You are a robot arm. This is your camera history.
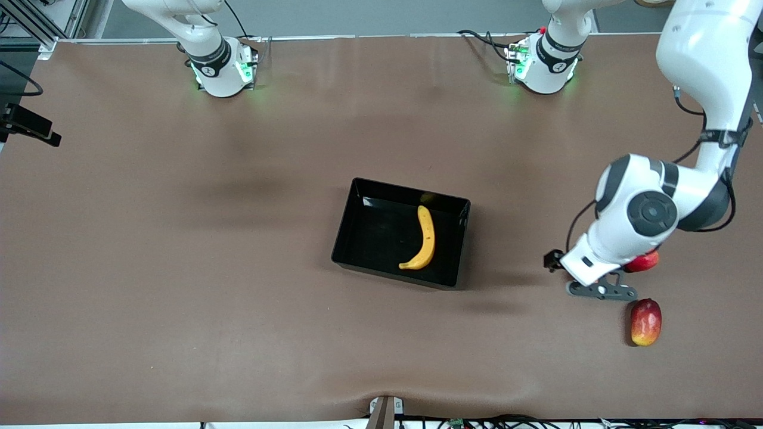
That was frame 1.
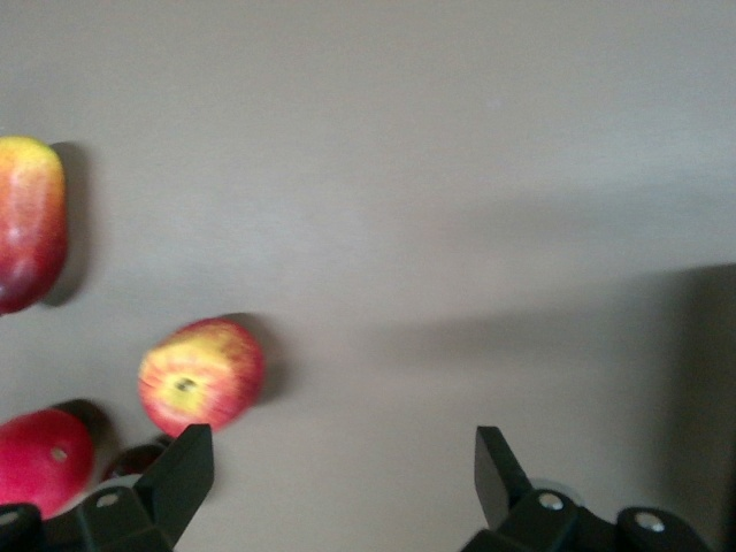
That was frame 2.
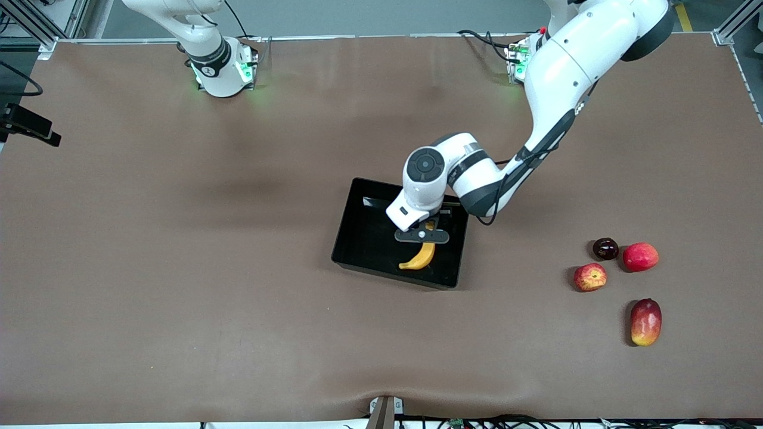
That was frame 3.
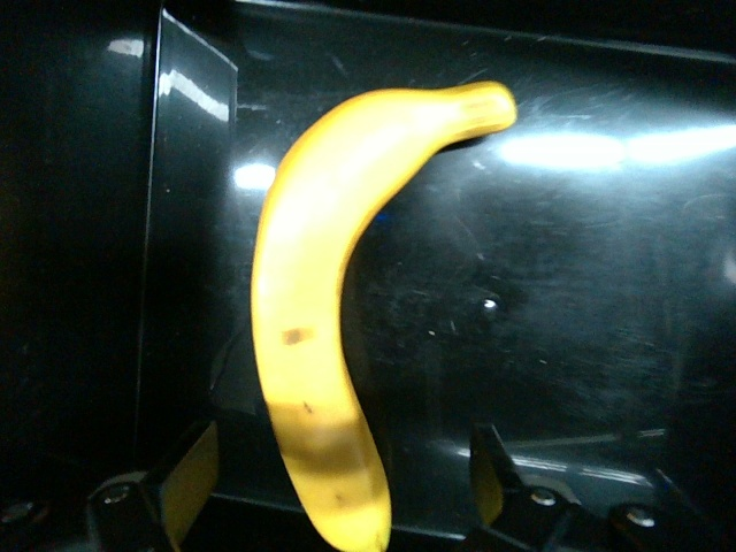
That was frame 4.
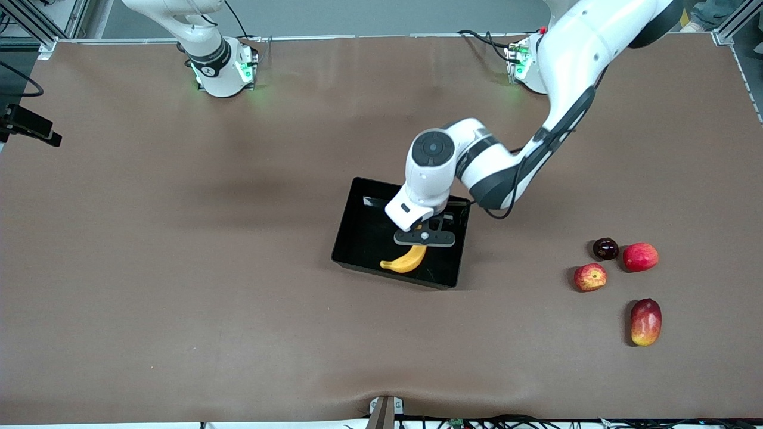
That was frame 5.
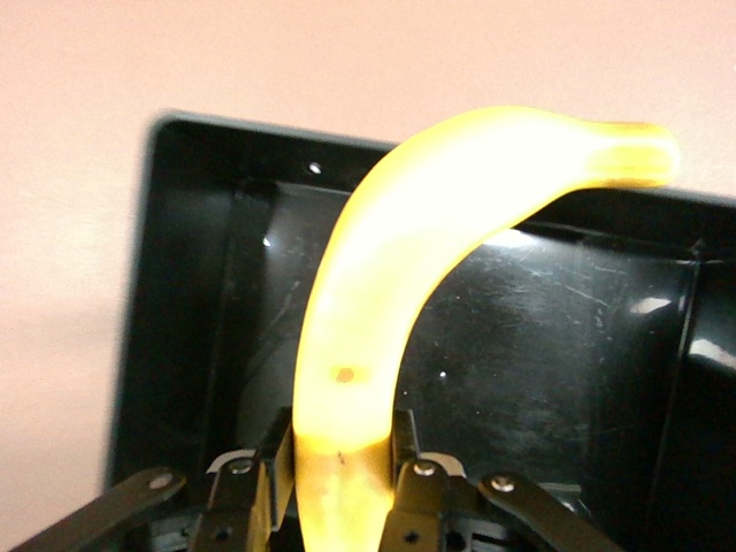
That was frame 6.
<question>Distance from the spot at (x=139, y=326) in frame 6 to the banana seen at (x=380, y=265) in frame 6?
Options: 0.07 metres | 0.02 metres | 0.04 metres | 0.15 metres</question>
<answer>0.15 metres</answer>
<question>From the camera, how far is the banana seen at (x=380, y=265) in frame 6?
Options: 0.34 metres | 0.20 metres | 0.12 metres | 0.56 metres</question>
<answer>0.12 metres</answer>
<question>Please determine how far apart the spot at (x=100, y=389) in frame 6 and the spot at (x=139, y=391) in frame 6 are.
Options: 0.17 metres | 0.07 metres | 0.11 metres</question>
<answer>0.11 metres</answer>
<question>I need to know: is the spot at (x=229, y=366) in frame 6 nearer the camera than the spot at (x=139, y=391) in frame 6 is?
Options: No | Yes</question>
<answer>No</answer>
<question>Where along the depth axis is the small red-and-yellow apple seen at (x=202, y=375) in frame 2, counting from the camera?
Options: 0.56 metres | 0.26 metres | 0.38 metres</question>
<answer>0.26 metres</answer>
